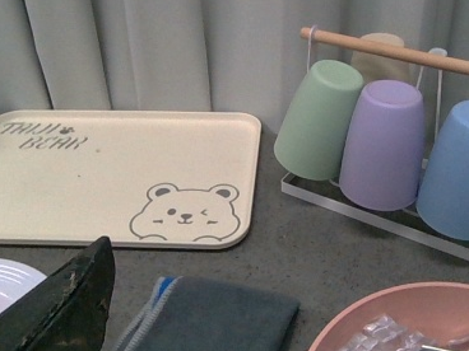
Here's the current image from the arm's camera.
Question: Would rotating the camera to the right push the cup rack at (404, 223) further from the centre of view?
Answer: No

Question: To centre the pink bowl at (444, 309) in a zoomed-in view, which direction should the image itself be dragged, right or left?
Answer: Left

